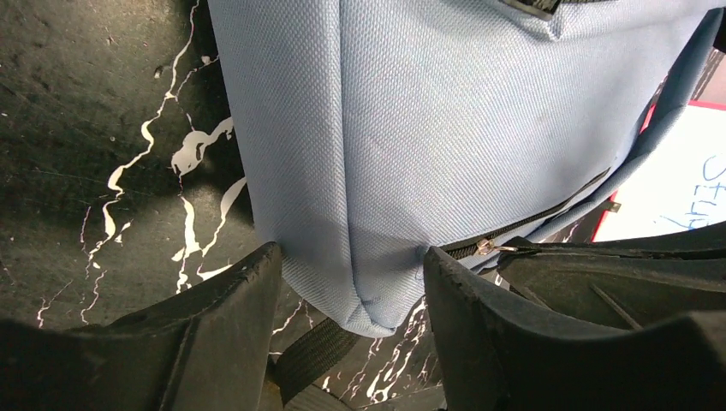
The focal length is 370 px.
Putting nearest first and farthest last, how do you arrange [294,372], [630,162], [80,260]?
[80,260], [294,372], [630,162]

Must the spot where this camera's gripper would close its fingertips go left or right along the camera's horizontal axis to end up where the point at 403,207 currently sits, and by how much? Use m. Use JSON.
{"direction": "right", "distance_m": 0.019}

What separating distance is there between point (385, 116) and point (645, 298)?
0.132 metres

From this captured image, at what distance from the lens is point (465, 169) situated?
0.134 meters

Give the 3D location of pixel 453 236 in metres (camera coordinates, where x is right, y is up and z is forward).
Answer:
(0.039, -0.011, 0.148)

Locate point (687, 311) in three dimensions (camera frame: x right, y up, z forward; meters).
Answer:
(0.131, -0.040, 0.144)

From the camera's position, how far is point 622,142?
22.6 centimetres

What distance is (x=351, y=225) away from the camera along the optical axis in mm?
130

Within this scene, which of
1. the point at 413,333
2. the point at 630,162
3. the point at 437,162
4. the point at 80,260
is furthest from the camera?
the point at 413,333

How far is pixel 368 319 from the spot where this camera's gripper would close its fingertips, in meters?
0.031

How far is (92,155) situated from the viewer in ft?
0.444

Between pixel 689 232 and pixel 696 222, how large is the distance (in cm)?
41.8

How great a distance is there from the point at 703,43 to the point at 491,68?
0.955 feet

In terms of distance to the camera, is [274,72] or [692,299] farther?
[692,299]

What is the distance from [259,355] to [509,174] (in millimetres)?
115

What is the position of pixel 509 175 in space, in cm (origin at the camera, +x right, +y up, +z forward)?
(6.2, 1.3, 14.8)

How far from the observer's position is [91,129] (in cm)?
13.2

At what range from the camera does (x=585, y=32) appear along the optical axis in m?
0.127

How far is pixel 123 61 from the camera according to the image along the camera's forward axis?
129mm

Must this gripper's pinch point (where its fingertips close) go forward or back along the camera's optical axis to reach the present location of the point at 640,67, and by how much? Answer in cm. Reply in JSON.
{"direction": "forward", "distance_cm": 2.6}

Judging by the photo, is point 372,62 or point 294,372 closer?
point 372,62

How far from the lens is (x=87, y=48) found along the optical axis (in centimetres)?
12.2

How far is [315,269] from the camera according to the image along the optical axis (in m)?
0.142

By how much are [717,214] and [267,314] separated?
58.0 centimetres

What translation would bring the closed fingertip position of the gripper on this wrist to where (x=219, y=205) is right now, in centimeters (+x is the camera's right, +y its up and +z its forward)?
(-6.2, 1.9, 2.5)

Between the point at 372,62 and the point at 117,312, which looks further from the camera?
the point at 117,312

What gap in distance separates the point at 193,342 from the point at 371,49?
0.083 metres
